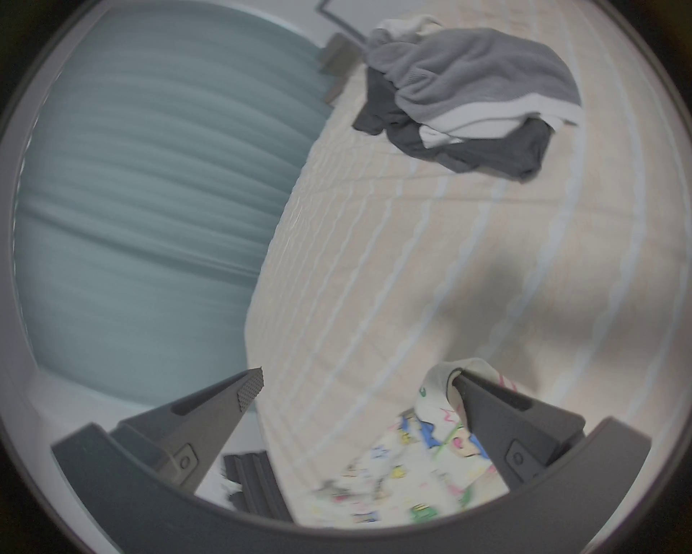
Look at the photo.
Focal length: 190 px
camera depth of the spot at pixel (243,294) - 124.1 cm
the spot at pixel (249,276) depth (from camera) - 121.7 cm
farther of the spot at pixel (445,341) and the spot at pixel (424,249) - the spot at pixel (424,249)
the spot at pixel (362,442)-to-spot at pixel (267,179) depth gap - 81.2 cm
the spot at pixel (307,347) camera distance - 40.9 cm
